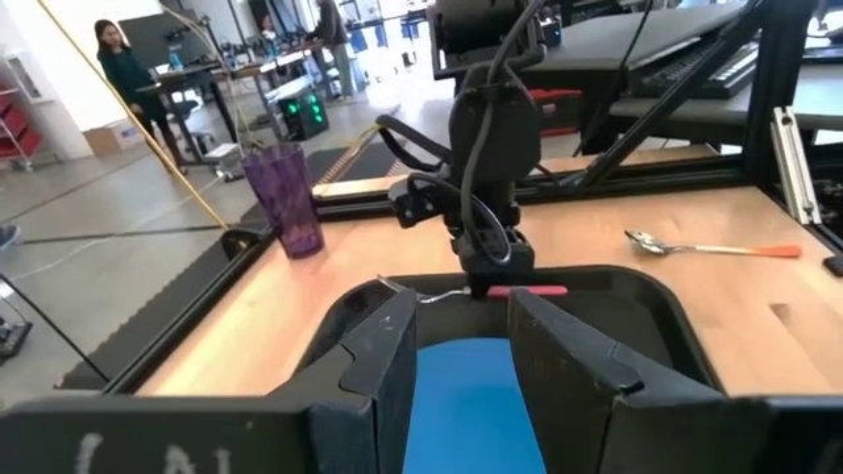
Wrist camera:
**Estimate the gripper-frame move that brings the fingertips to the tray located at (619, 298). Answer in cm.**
Right by 19.0 cm, down by 15.0 cm, forward by 29.7 cm

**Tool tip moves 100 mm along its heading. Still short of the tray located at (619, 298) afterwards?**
Yes

